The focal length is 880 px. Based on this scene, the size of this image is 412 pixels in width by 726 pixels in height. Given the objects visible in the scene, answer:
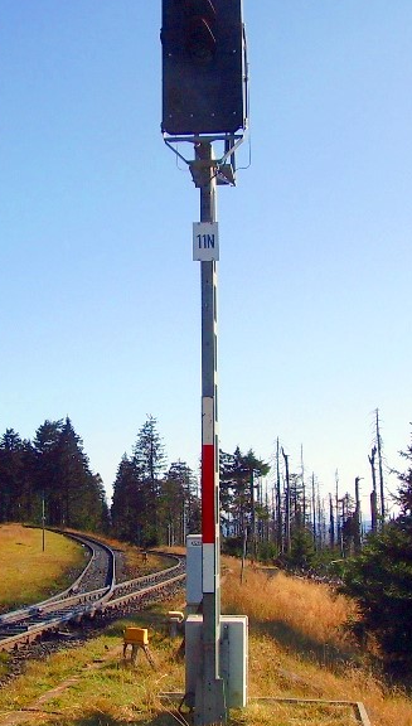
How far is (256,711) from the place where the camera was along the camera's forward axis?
7.87m

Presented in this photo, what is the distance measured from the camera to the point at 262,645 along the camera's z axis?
14039 millimetres

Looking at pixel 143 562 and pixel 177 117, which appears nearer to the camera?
pixel 177 117

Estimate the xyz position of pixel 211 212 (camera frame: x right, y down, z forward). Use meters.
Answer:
(0.05, -1.43, 8.33)

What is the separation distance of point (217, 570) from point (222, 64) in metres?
4.58

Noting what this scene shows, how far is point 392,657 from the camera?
17563mm

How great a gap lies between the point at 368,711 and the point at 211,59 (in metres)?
6.38

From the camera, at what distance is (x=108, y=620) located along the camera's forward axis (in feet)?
62.4

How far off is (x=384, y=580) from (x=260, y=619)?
2.64 metres

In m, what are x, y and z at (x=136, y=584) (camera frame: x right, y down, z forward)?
(-2.39, 7.64, 30.36)

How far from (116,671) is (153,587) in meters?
17.0

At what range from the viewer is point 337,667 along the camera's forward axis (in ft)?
44.7

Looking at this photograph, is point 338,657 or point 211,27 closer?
point 211,27

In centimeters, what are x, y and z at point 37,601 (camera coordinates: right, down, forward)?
(-477, 674, 2484)

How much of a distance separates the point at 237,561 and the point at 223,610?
2539 centimetres

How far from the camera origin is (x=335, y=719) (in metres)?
7.74

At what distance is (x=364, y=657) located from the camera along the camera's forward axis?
17.2m

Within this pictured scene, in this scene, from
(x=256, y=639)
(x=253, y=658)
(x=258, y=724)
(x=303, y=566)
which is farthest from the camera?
(x=303, y=566)

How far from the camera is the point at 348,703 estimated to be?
8.38 meters

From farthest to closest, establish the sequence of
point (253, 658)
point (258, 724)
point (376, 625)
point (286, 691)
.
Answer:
point (376, 625)
point (253, 658)
point (286, 691)
point (258, 724)

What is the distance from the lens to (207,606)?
25.8 ft

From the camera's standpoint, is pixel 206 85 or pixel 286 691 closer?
pixel 206 85

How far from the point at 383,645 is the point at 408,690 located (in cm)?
316
